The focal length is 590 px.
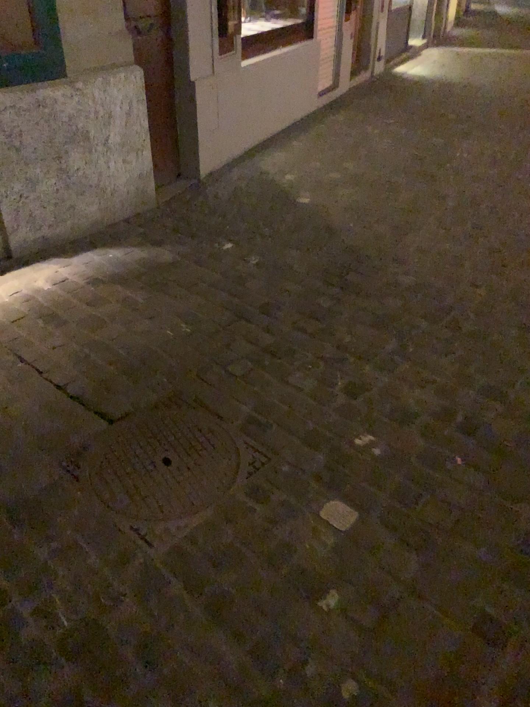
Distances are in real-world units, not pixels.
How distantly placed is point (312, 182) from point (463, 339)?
6.96 feet

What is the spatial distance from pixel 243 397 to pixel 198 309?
2.16ft

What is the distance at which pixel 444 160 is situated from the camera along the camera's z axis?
487 centimetres

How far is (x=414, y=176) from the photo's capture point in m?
4.45

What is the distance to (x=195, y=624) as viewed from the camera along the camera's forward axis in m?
1.39

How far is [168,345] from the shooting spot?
7.82ft

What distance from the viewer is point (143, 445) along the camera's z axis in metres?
1.90

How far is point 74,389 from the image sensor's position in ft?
6.93

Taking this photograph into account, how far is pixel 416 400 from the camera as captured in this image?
2139 mm

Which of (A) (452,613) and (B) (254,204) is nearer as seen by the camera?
(A) (452,613)

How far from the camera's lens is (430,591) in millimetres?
1488

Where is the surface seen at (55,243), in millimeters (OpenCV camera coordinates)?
(-1103, -543, 3096)

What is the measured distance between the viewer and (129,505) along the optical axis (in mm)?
1685

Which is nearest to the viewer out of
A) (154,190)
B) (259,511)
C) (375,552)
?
(375,552)

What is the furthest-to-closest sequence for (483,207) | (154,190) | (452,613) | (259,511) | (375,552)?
1. (483,207)
2. (154,190)
3. (259,511)
4. (375,552)
5. (452,613)

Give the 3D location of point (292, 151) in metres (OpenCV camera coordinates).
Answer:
(0.24, -1.60, 4.82)

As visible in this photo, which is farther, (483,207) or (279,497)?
(483,207)

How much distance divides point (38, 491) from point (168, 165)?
2.53 m

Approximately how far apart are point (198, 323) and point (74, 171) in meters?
1.20

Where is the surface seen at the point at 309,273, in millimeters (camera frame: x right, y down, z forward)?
(231, -370, 2990)

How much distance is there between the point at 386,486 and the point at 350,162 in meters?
3.44

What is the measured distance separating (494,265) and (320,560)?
217 cm

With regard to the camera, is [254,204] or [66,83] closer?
[66,83]
